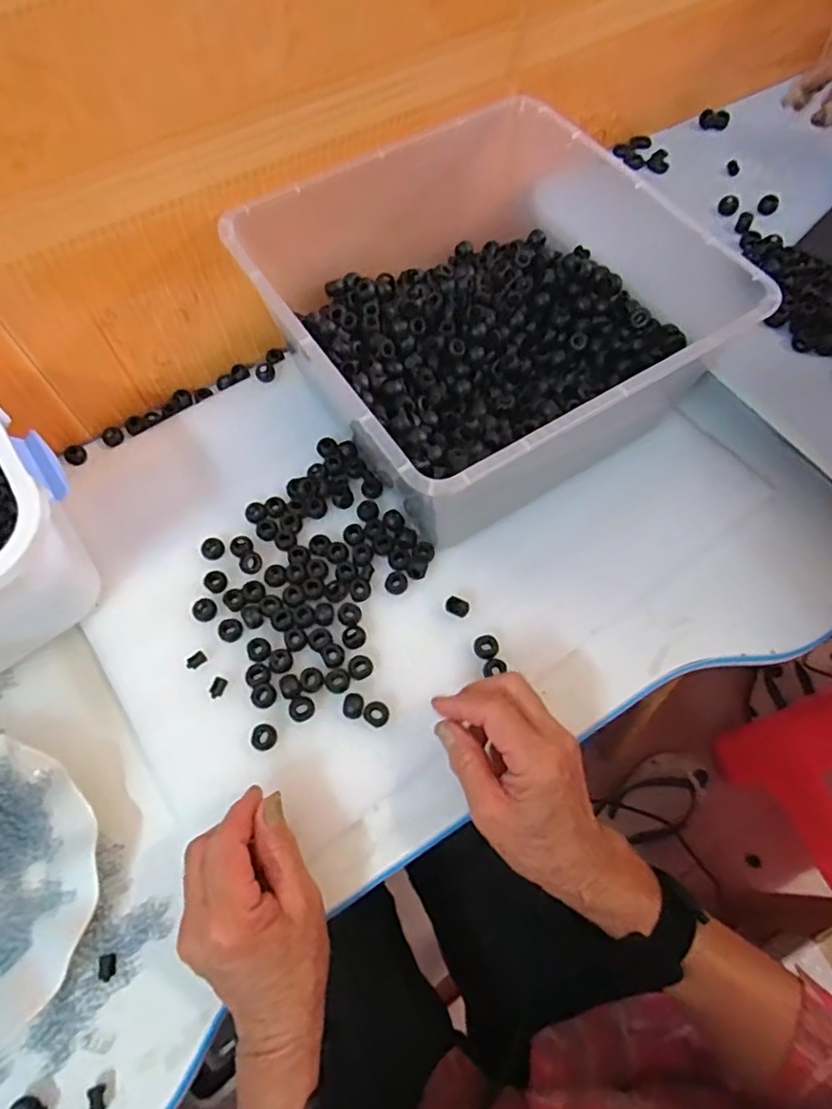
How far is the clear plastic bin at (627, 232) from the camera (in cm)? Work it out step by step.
Edge pixels: (375, 469), (730, 249)
Real size: about 33.1 cm
Size in the image = sqrt((730 - 375)^2 + (469 - 249)^2) = 418 px
Focal length: about 620 px
Depth = focal length * real size / size in the image = 620 * 33.1 / 418 = 49.1 cm
